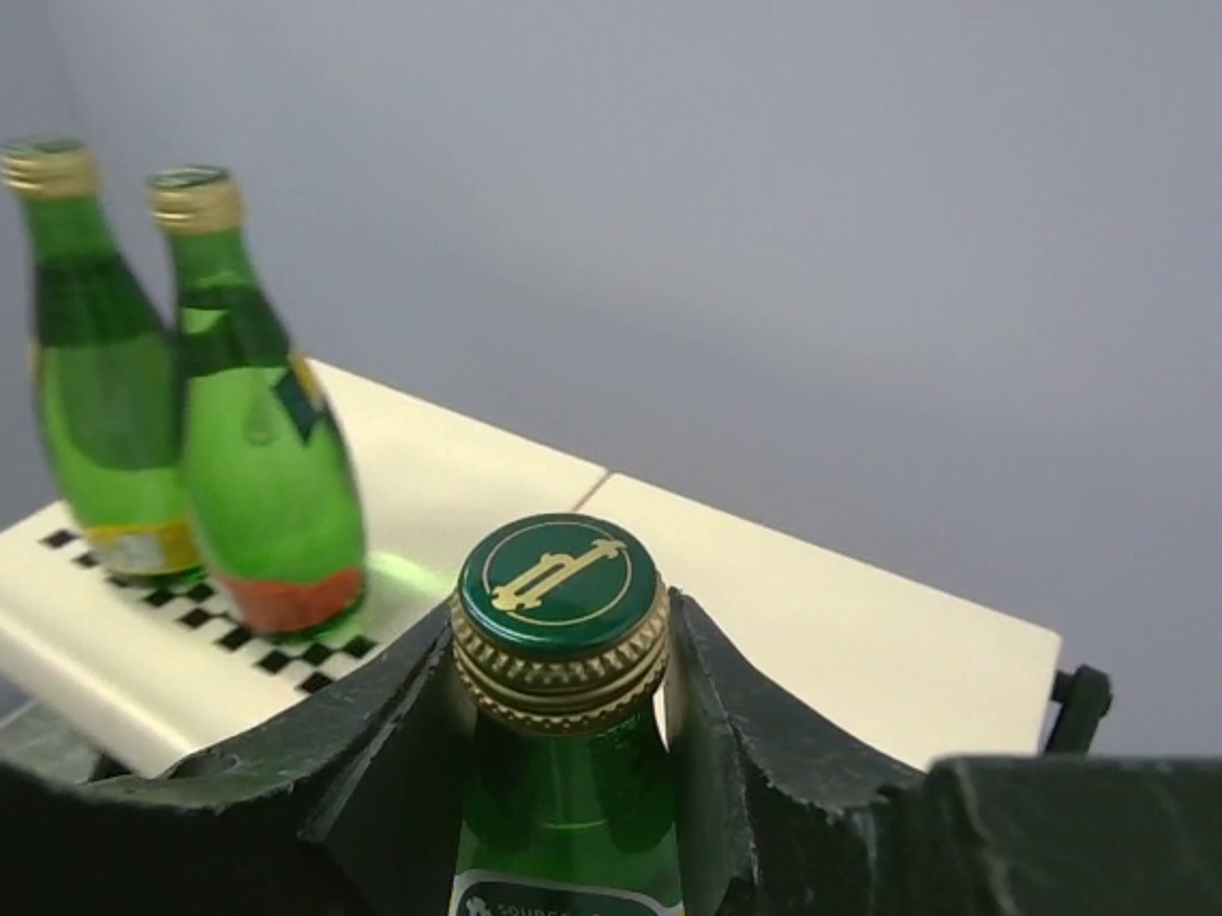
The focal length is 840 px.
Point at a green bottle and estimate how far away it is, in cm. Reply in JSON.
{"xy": [277, 523], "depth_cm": 32.0}
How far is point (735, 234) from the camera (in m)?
0.47
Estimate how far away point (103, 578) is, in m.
0.39
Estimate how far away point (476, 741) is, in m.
0.12
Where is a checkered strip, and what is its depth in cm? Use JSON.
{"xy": [311, 664], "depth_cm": 34.9}
